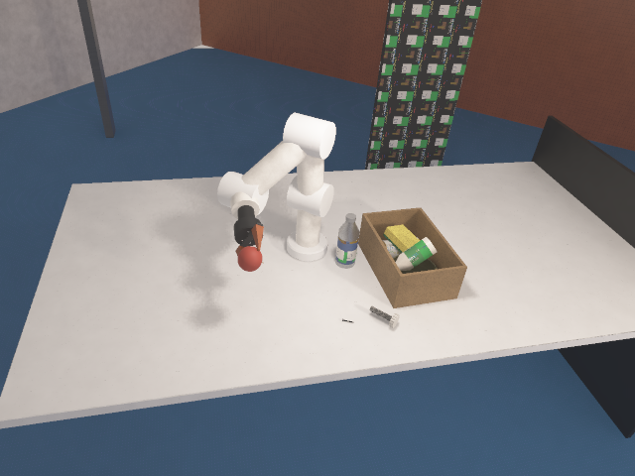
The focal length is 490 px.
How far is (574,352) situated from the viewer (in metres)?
1.99

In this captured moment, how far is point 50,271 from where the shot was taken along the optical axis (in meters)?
1.38

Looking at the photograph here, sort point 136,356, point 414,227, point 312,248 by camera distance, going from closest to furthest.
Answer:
point 136,356 → point 312,248 → point 414,227

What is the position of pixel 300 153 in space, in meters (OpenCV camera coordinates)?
(-0.045, -0.221, 1.264)

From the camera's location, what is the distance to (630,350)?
1.72 metres

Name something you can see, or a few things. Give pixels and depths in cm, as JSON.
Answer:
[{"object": "sponge", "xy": [400, 237], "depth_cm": 146.6}, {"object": "bottle", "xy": [416, 255], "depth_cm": 138.2}]

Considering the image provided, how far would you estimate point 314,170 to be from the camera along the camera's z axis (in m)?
1.31

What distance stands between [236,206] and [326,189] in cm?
26.1

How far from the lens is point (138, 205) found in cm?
167.3

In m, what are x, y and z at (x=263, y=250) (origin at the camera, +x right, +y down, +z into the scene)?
(-0.169, 0.039, 1.525)

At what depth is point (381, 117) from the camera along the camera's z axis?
2.51m

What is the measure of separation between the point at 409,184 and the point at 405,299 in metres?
0.69

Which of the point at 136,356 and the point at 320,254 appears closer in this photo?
the point at 136,356

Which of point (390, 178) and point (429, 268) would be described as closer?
point (429, 268)

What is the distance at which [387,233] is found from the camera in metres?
1.49

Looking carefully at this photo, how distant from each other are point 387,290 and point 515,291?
1.304 ft

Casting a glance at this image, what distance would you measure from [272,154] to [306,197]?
0.17 meters

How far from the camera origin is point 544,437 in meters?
1.75
